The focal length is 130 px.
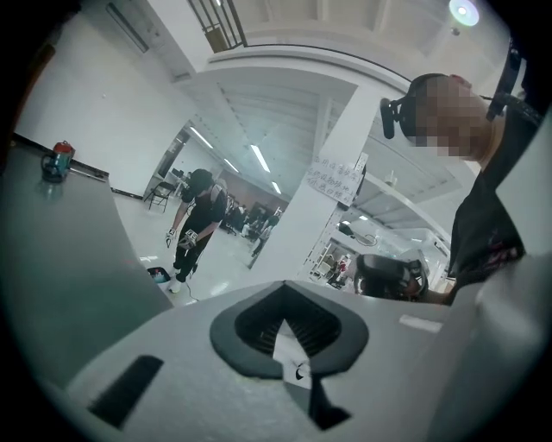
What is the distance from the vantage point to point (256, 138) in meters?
3.027

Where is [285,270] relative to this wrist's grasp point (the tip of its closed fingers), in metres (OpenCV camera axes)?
(0.029, 0.202, 0.512)

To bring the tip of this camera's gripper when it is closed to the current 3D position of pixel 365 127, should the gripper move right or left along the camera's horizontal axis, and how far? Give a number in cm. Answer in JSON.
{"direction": "right", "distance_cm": 56.9}

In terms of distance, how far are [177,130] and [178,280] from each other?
3434 millimetres

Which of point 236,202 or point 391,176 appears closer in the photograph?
point 391,176

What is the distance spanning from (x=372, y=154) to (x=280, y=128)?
1.725 metres

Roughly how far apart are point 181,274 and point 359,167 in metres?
2.003

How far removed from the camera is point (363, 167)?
2.324 ft

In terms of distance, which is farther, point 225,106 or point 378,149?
point 225,106

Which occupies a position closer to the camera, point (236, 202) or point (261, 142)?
point (261, 142)

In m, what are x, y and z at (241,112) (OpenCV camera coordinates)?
(-0.775, -2.272, 2.262)

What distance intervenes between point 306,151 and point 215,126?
10.154 feet

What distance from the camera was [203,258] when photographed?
2.349 metres

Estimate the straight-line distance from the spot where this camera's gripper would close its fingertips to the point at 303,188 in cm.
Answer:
61.3

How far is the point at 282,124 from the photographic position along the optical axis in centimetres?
213.9

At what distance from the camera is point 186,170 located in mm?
4612

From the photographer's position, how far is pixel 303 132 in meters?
2.076

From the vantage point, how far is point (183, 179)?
4.517 m

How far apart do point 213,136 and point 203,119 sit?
37.38 inches

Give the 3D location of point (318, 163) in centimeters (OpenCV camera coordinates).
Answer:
(22.4, -31.1, 67.7)

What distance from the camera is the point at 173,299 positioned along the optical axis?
1090mm

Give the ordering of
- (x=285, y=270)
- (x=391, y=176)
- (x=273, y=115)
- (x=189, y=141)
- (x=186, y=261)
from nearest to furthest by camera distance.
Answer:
(x=285, y=270) → (x=391, y=176) → (x=186, y=261) → (x=273, y=115) → (x=189, y=141)

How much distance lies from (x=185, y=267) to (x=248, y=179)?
4.163 m

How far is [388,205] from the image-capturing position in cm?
80.3

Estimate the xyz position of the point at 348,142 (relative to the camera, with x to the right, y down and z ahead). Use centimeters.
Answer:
(42.3, -47.1, 66.9)

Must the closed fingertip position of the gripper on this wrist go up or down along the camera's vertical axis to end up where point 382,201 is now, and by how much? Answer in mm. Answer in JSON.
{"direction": "up", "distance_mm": 186}

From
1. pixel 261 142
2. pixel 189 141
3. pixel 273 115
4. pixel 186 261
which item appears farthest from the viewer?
pixel 189 141
